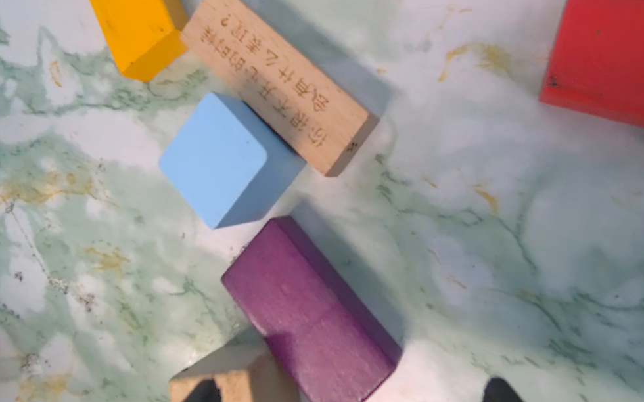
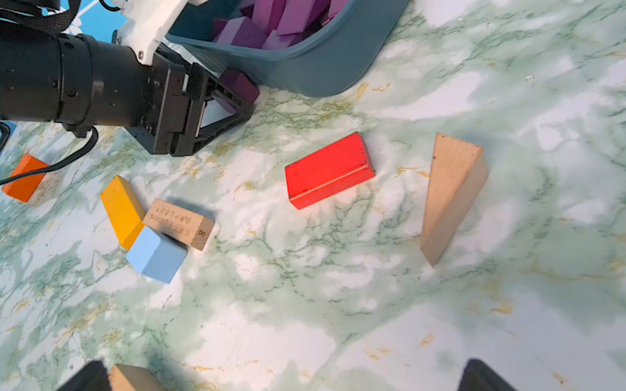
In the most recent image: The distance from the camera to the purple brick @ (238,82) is 31.9 cm.
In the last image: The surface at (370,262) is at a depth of 22.6 cm.
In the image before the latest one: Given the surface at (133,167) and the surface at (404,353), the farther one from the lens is the surface at (133,167).
